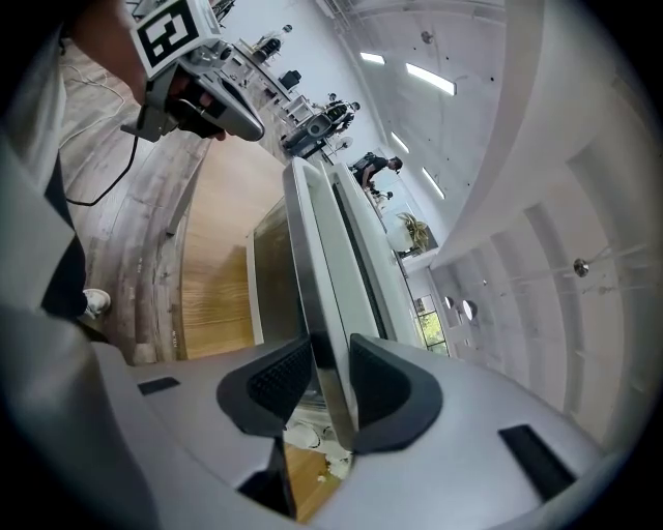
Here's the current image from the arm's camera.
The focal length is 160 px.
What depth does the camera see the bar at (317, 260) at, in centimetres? About 11.2 centimetres from the camera.
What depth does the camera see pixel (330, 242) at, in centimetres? About 13.9 centimetres from the camera.
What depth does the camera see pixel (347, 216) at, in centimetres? About 19.0 centimetres from the camera.
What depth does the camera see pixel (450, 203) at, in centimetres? About 425.3 centimetres from the camera.
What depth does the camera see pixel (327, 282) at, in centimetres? About 11.0 centimetres from the camera.
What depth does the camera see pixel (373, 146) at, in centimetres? About 552.7 centimetres from the camera.
